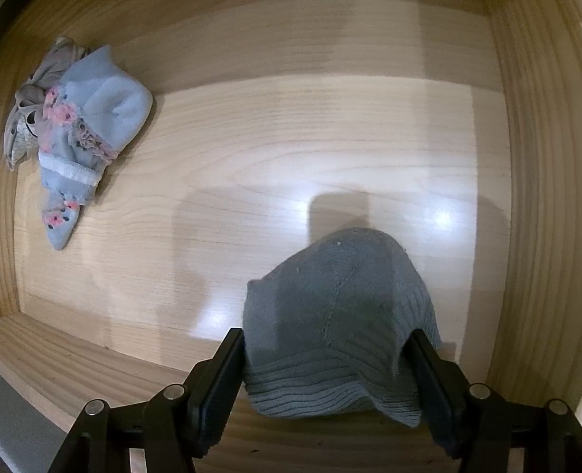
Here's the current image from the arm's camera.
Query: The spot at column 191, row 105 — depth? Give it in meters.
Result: 0.127m
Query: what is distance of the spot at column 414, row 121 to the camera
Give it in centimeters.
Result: 10.8cm
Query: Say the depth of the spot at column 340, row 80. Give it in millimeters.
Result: 113mm
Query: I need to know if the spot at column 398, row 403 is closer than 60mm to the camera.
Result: no
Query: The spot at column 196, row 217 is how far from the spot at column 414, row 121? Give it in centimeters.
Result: 10.4cm
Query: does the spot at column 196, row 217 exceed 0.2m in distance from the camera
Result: no
